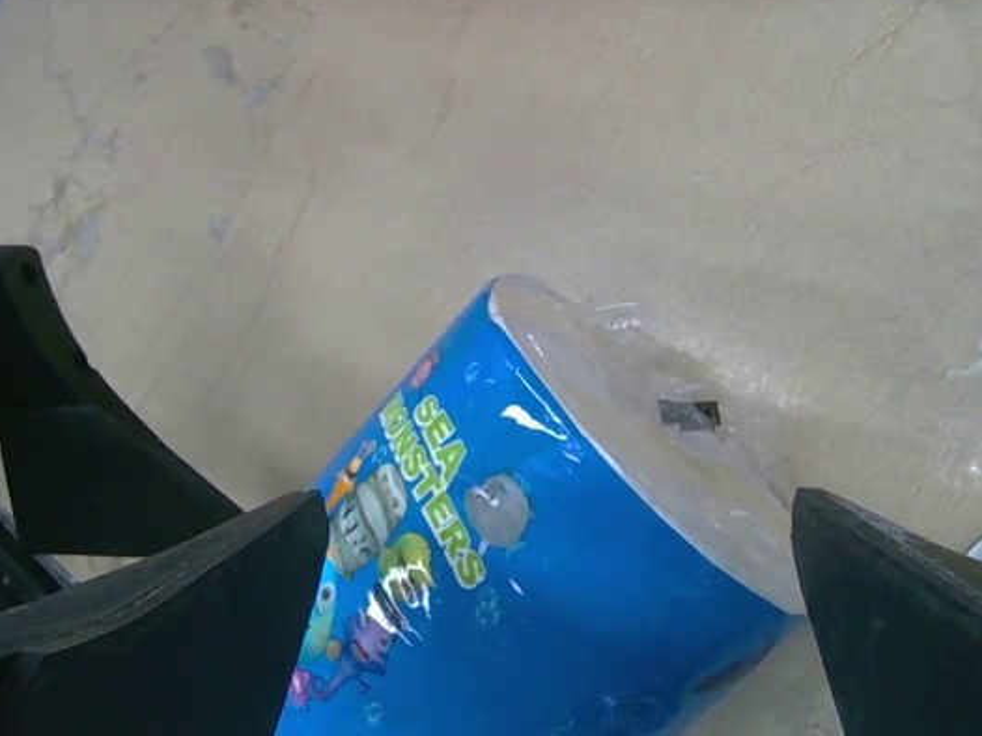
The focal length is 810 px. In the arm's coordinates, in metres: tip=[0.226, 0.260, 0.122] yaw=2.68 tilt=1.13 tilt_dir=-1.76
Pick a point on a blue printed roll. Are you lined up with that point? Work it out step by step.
Blue printed roll: pixel (559, 581)
Spot straight below the gripper: (563, 499)
Offset right in the picture: about -0.003 m
Offset up in the picture: about -0.014 m
Picture right, in the arm's axes = (cos(yaw), sin(yaw)) = (cos(2.68), sin(2.68)) = (-0.895, 0.445)
Picture up, in the arm's axes = (-sin(yaw), cos(yaw)) = (-0.445, -0.895)
Move = offset right * picture right + offset up * picture up = -0.003 * (-0.895, 0.445) + (-0.014) * (-0.445, -0.895) = (0.009, 0.011) m
Goal = tip + move = (0.226, 0.260) + (0.009, 0.011) = (0.235, 0.271) m
Distance to move = sqrt(0.009^2 + 0.011^2) = 0.014 m
Lined up (within 0.02 m)? 0.014 < 0.02, so yes
